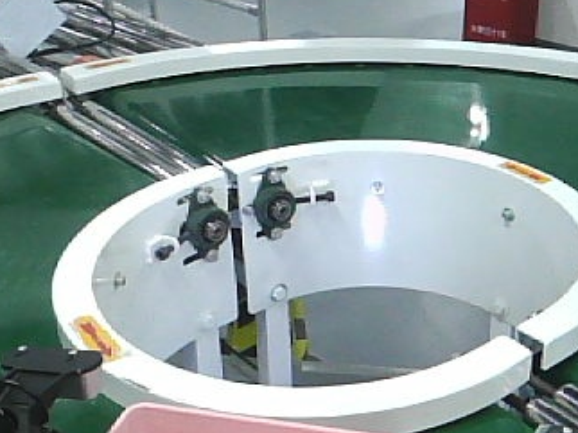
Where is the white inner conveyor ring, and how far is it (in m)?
(332, 284), 1.350 m
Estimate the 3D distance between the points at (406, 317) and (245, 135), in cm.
104.6
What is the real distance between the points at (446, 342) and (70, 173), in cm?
121.2
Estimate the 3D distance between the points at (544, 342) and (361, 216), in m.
0.508
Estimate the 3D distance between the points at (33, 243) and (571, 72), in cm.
101.4
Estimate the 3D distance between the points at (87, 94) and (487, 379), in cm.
109.8
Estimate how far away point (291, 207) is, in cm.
125.5
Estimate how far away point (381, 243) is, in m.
1.327
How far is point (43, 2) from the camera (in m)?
1.974
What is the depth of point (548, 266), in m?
1.157
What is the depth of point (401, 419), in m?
0.758
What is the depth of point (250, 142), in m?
1.389
